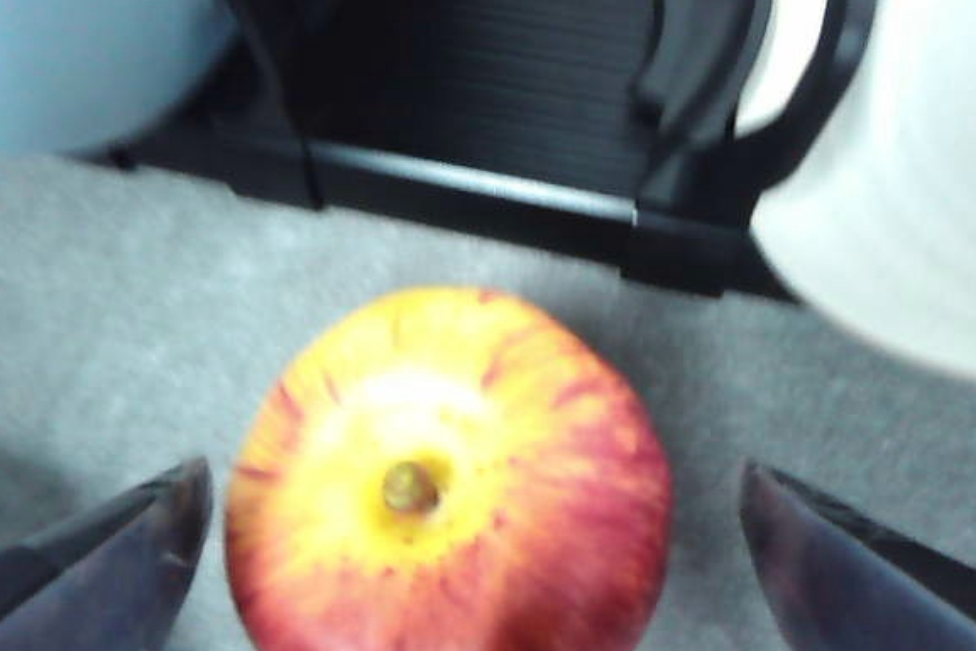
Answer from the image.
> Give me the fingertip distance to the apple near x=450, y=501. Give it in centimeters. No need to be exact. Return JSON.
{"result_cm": 3}
